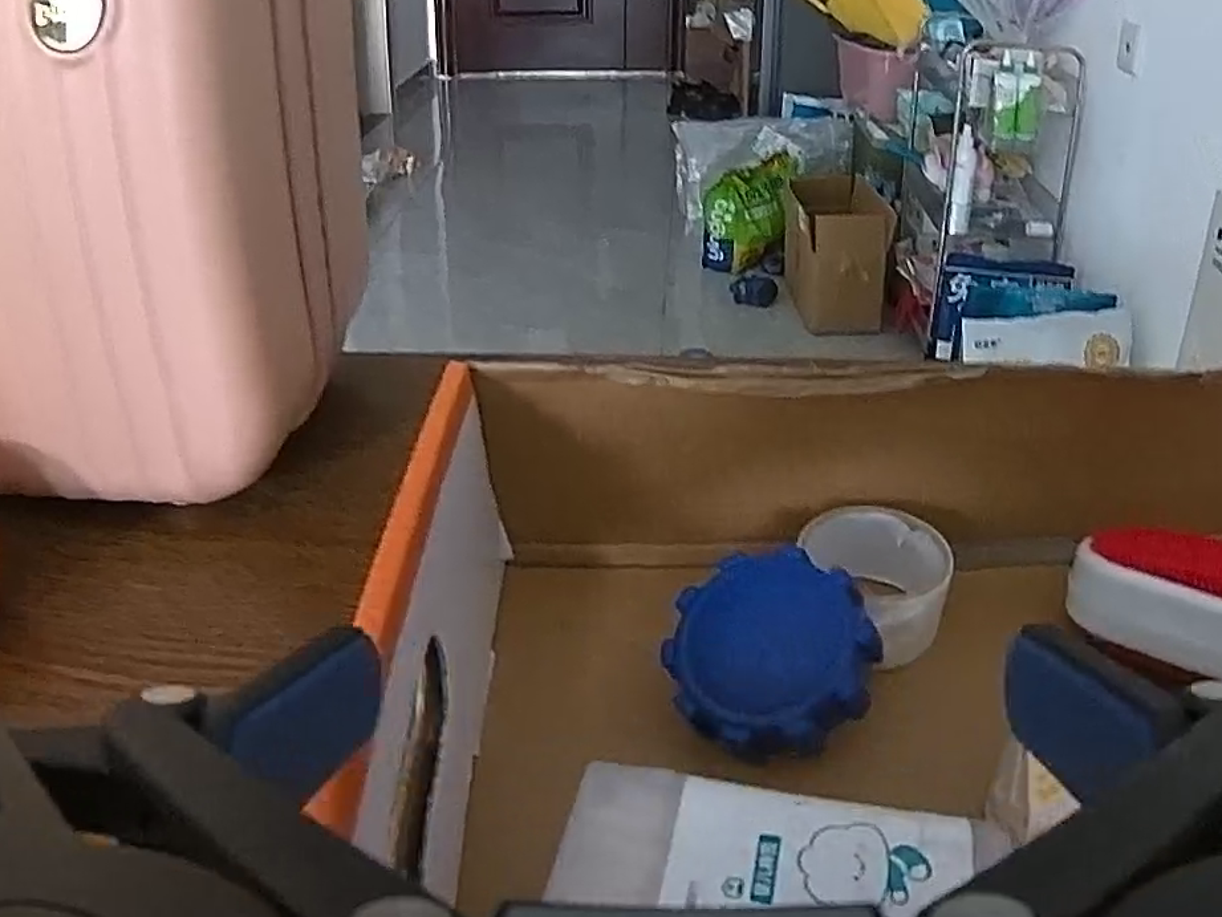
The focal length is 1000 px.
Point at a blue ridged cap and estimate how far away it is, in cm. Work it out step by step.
Position in the image: (772, 648)
Edges: (688, 718), (857, 589)
Span in the image = √((857 - 688)² + (718 - 589)²) = 213 px
Real span ≈ 5.2 cm
Distance from the camera = focal length · real span / span in the image = 1000 · 5.2 / 213 = 24.4 cm
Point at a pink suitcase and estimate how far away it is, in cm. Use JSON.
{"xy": [51, 49], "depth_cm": 22.2}
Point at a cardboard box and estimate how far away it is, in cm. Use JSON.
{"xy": [839, 223], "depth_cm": 209.3}
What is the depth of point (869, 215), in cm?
208.7
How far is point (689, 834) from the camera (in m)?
0.169
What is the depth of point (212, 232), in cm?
26.0
